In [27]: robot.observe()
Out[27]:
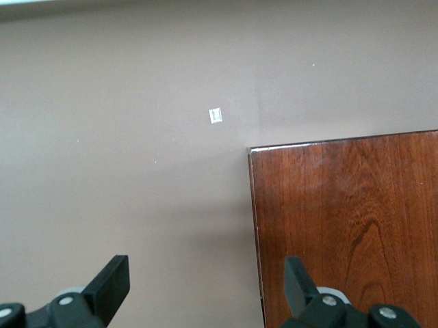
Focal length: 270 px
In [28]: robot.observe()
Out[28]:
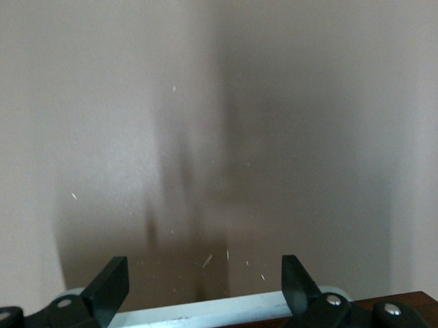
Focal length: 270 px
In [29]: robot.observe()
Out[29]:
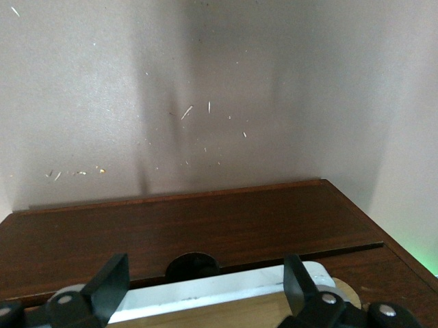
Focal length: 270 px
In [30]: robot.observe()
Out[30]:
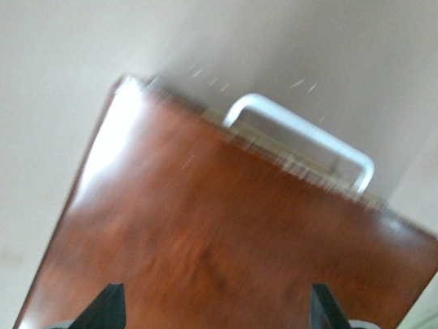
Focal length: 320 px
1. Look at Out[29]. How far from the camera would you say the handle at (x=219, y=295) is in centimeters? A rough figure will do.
roughly 14 centimetres
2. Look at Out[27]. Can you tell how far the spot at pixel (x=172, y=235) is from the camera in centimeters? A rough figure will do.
roughly 59 centimetres
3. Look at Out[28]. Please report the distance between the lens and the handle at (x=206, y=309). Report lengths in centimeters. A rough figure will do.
roughly 15 centimetres
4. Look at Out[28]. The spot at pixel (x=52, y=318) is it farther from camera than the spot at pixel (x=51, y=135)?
no
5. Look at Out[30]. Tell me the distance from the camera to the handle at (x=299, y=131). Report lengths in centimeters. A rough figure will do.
roughly 46 centimetres
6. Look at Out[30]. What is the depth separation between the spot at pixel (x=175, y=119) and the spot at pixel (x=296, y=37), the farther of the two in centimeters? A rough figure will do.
roughly 19 centimetres
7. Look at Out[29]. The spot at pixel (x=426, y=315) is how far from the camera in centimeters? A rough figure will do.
roughly 17 centimetres
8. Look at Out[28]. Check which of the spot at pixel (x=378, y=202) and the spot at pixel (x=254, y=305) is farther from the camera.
the spot at pixel (x=378, y=202)
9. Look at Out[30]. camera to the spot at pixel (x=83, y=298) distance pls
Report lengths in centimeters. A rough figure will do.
roughly 26 centimetres
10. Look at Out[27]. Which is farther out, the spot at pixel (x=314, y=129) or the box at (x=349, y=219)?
the spot at pixel (x=314, y=129)
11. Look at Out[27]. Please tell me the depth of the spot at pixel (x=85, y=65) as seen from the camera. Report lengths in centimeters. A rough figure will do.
roughly 58 centimetres
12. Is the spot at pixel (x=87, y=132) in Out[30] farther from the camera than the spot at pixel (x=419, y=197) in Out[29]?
yes
